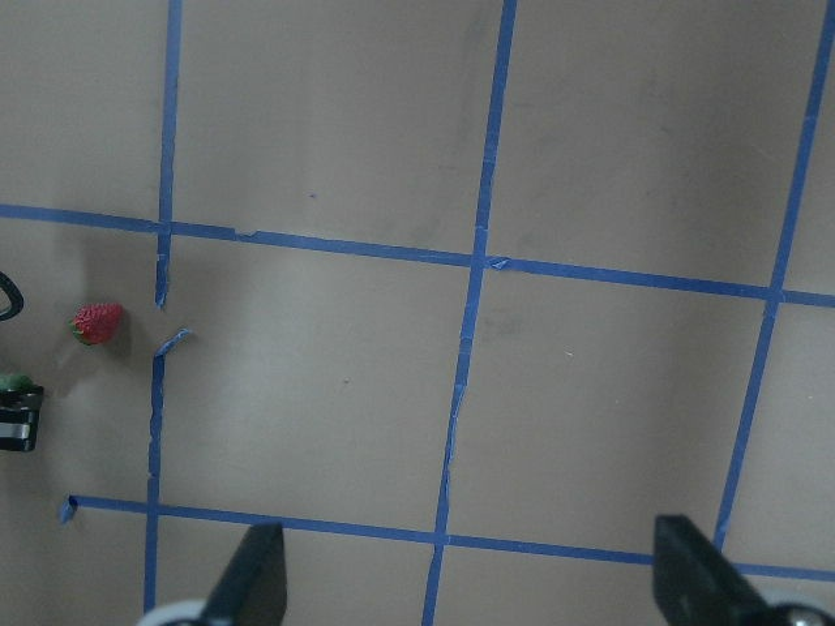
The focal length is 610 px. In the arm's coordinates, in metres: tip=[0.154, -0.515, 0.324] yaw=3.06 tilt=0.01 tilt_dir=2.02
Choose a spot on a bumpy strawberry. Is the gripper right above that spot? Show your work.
Bumpy strawberry: at (94, 325)
Spot straight below the gripper: (435, 339)
Error right in the picture ≈ -0.258 m
Error up in the picture ≈ 0.021 m
Picture right, in the arm's axes = (cos(yaw), sin(yaw)) = (cos(3.06), sin(3.06)) = (-0.997, 0.082)
Picture up, in the arm's axes = (-sin(yaw), cos(yaw)) = (-0.082, -0.997)
Move = error right × picture right + error up × picture up = -0.258 × (-0.997, 0.082) + 0.021 × (-0.082, -0.997) = (0.256, -0.042) m
Goal = tip + move = (0.154, -0.515) + (0.256, -0.042) = (0.410, -0.557) m
Length of the move = √(0.256² + (-0.042)²) = 0.259 m
Lined up (within 0.02 m)? 0.259 ≥ 0.02, so no
